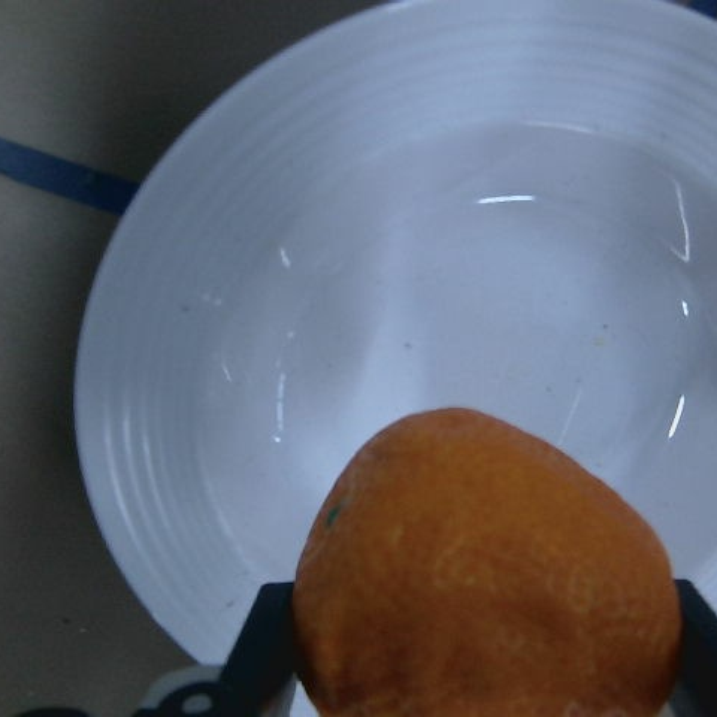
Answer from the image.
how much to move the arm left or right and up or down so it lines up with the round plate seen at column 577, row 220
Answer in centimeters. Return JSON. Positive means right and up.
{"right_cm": 3, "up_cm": 9}
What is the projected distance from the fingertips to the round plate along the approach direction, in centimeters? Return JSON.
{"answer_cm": 3}
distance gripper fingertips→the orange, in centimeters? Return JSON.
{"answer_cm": 4}
